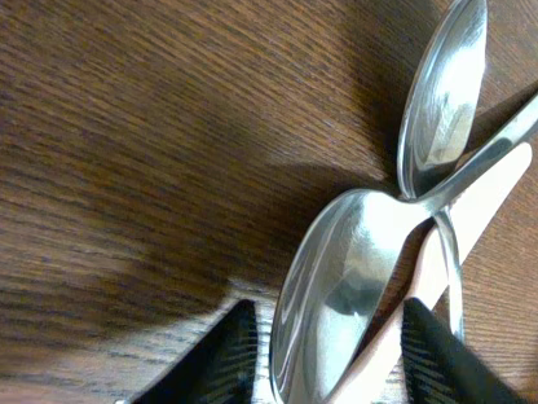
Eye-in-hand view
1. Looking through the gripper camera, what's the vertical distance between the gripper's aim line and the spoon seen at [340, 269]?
You need 0.006 m up.
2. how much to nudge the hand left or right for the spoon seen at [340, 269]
0.003 m to the right, approximately.
